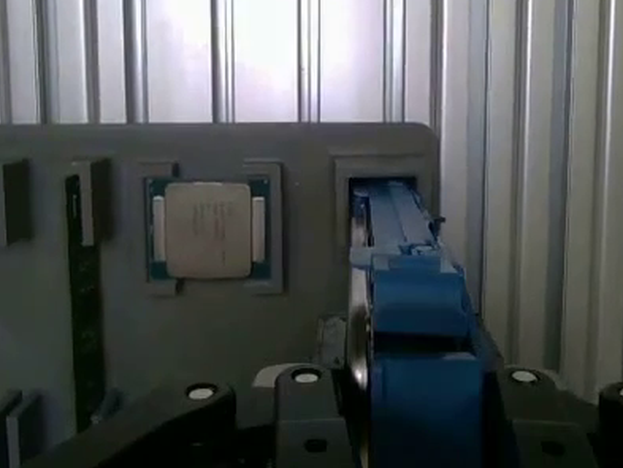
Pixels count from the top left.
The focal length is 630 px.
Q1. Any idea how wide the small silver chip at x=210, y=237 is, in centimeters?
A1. Approximately 3.7 cm.

